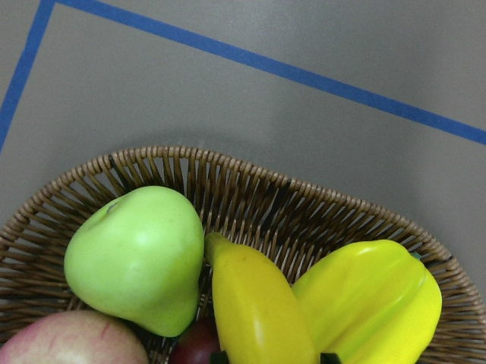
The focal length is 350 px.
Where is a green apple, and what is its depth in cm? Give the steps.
Location: (134, 255)
Endpoints: (116, 316), (168, 188)
Span in the image = √((168 - 116)² + (316 - 188)²) = 138 px
True span ≈ 7.2 cm
Depth = focal length · true span / span in the image = 350 · 7.2 / 138 = 18.3 cm
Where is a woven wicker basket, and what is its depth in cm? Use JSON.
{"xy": [296, 220], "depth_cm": 22.4}
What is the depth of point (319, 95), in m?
0.25
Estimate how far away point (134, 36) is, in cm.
24.5
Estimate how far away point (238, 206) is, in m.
0.23
